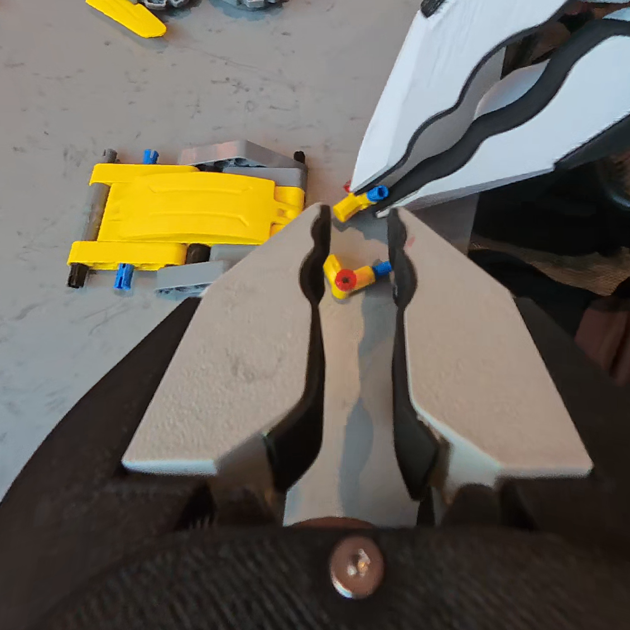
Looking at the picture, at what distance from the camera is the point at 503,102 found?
0.503 ft

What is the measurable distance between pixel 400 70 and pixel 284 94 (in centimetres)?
8.3

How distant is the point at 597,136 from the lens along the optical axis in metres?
0.12

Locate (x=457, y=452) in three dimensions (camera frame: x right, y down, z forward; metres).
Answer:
(0.022, 0.020, 0.068)

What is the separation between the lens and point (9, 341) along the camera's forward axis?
0.16 metres

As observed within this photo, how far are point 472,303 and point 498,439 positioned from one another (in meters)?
0.03

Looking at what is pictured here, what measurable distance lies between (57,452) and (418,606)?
0.05 meters

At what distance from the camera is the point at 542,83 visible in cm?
12.2

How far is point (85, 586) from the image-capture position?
0.06 metres

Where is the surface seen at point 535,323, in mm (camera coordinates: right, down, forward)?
(44, 1, 85)

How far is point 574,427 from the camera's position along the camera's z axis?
6.8 cm

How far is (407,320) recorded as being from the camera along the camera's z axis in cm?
8.9

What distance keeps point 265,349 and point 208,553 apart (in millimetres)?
36

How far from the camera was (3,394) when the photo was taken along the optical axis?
159 mm

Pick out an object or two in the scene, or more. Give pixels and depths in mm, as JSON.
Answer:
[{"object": "grey table", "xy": [0, 384], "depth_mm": 160}]
